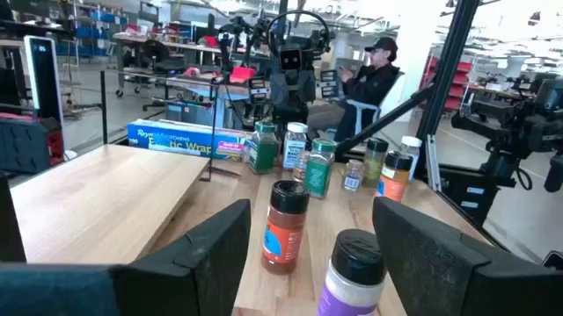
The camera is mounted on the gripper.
I want to know how far the brown jar at <290, 193> is from the camera. In mm, please.
Answer: 307 millimetres.
60 millimetres of clearance, enough for the brown jar at <290, 193>? Answer yes or no.
Answer: Yes.
Estimate the actual length of the brown jar at <290, 193>. In mm, please.
Answer: 114 millimetres.
